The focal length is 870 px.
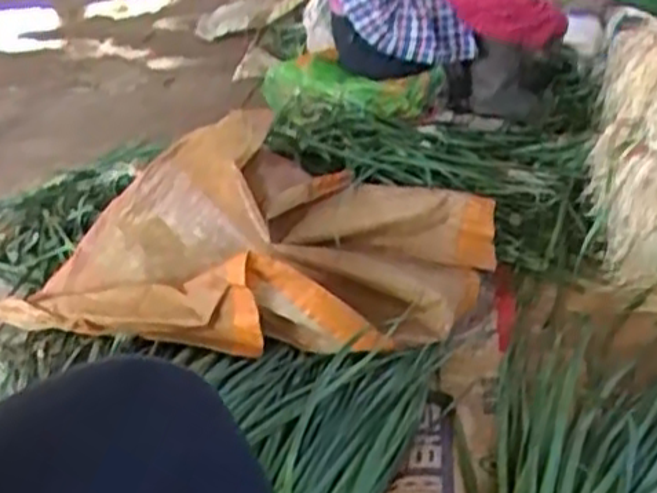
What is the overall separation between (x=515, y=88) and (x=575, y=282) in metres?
0.774

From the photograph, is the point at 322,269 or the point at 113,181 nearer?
the point at 322,269

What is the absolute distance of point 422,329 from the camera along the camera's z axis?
1.168 meters

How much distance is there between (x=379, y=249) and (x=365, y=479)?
0.500 m

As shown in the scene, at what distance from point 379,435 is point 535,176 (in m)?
0.623

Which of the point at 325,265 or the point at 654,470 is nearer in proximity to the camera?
the point at 654,470

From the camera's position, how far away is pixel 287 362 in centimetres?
111.2

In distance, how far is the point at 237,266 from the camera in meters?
1.104

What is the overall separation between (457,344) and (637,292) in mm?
252

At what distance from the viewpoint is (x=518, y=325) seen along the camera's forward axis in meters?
1.229

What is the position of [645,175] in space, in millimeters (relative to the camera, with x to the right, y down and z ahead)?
(411, -92, 1135)

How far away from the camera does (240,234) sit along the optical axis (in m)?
1.280

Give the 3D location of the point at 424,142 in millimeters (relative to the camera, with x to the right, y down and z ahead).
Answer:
(165, -177, 1491)

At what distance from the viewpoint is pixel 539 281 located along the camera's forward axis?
1.279m

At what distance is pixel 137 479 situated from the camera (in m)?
0.512

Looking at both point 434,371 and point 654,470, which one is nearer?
point 654,470

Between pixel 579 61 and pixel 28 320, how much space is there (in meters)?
1.053

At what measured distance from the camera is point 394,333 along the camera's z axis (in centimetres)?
113.5

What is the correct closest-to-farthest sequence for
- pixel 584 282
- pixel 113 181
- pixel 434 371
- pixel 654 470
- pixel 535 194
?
pixel 654 470 → pixel 434 371 → pixel 584 282 → pixel 535 194 → pixel 113 181

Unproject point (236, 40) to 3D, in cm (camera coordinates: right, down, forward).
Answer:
(-29.3, -65.4, 277.3)

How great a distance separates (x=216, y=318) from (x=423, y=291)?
0.278 meters

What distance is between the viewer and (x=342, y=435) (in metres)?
1.035

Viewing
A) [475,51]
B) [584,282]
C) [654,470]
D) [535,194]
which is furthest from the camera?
[475,51]
